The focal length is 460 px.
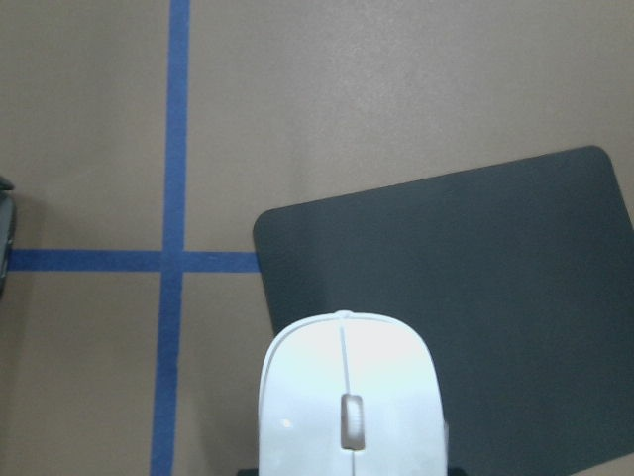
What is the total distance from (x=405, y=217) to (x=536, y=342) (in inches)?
3.74

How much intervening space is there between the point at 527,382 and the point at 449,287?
6.3 cm

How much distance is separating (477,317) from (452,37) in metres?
0.157

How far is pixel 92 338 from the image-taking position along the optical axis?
0.683 ft

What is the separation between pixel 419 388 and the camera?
14.7 centimetres

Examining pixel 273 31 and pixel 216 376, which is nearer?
pixel 216 376

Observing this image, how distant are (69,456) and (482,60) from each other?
0.289m

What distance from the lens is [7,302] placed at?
0.205 m

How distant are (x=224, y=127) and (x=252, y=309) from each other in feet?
0.303

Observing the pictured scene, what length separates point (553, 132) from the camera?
262mm

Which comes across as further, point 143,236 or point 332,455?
point 143,236

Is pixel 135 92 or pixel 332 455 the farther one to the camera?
pixel 135 92

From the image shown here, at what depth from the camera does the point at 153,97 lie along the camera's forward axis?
0.229 metres

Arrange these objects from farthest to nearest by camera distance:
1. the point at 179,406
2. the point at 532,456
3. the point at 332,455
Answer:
the point at 532,456
the point at 179,406
the point at 332,455

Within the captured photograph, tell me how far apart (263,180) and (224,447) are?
127 mm

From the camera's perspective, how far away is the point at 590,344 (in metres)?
0.246

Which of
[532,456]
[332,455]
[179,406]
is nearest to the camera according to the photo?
[332,455]

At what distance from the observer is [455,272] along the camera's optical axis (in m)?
0.240

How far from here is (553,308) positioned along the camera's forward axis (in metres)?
0.245

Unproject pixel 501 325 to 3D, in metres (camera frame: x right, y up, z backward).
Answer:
(0.096, -0.045, -0.239)

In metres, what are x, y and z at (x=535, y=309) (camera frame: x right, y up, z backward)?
(0.116, -0.037, -0.244)

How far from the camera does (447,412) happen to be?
22.8cm

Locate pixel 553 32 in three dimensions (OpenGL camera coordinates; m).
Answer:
(0.141, 0.124, -0.273)
